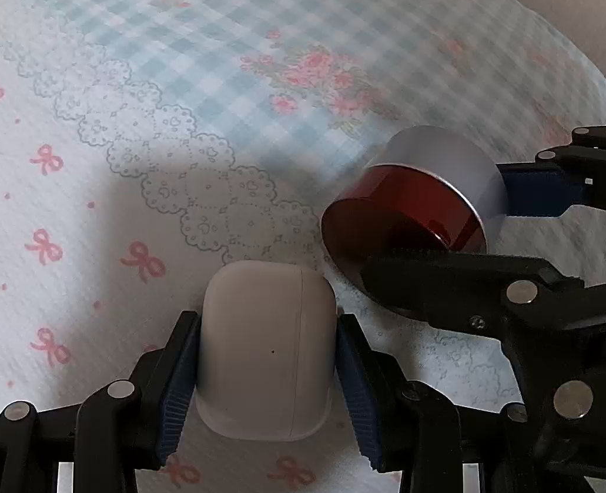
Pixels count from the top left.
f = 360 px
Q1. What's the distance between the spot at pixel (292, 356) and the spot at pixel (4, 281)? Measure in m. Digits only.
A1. 0.098

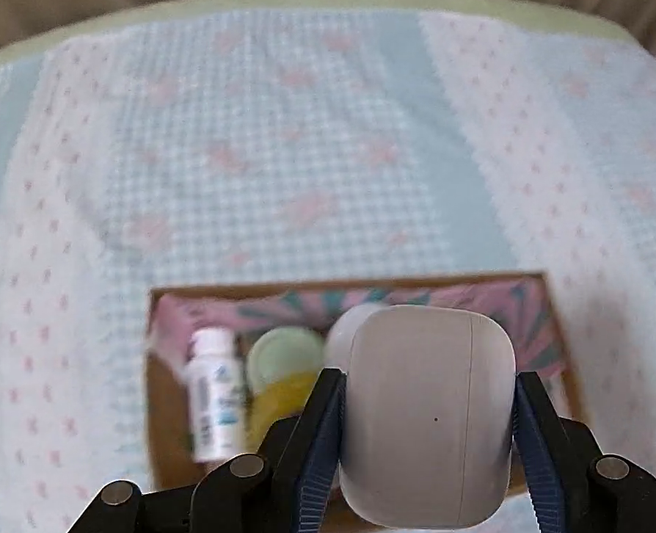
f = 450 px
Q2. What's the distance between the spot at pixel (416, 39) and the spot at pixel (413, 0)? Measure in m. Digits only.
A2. 0.111

